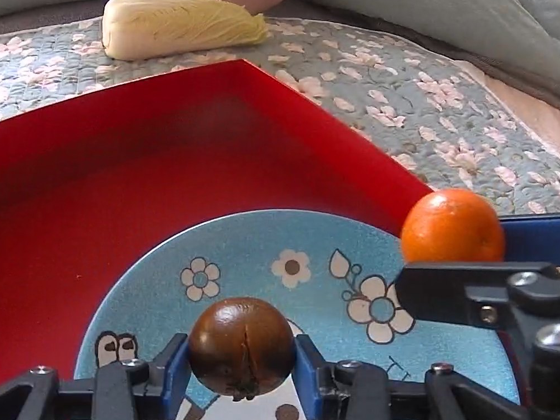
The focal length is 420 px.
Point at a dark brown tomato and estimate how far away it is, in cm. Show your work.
Position in the image: (240, 345)
Opposite edges: (188, 351), (294, 346)
Size in the image = sqrt((294 - 188)^2 + (351 - 346)^2) = 106 px
Physical size: about 3.6 cm
Distance = focal length * physical size / size in the image = 420 * 3.6 / 106 = 14.3 cm
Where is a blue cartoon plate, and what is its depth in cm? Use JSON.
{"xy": [297, 264], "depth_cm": 23.0}
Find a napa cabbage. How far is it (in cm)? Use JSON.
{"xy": [181, 25], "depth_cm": 41.9}
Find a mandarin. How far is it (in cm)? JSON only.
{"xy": [452, 226], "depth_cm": 12.1}
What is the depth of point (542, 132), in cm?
47.5
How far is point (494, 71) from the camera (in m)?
0.593
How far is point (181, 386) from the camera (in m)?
0.123
